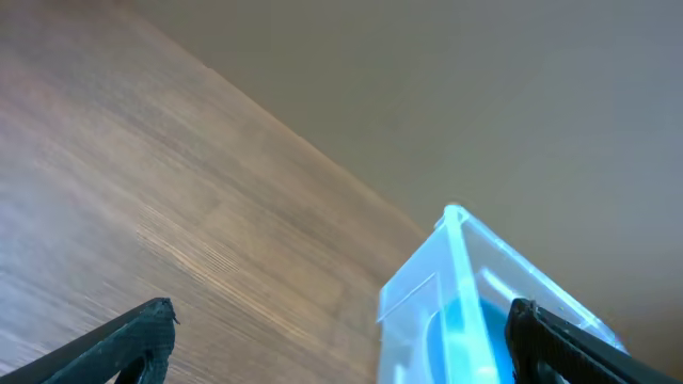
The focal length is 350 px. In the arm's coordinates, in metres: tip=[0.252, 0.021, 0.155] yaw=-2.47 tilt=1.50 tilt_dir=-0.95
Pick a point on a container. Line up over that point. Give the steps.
Container: pixel (446, 297)
Where the gripper would land: below the image
Offset right in the image ≈ 0.152 m
Offset up in the image ≈ 0.136 m
Image right, in the arm's axes = (cos(yaw), sin(yaw)) = (cos(-2.47), sin(-2.47)) = (-0.783, -0.622)
Image up, in the arm's axes = (-sin(yaw), cos(yaw)) = (0.622, -0.783)
Move = offset right × image right + offset up × image up = 0.152 × (-0.783, -0.622) + 0.136 × (0.622, -0.783) = (-0.034, -0.201) m
Goal = tip + move = (0.252, 0.021) + (-0.034, -0.201) = (0.218, -0.180) m
Length of the move = √((-0.034)² + (-0.201)²) = 0.204 m
Lined up before the move (within 0.02 m)? 0.204 ≥ 0.02, so no
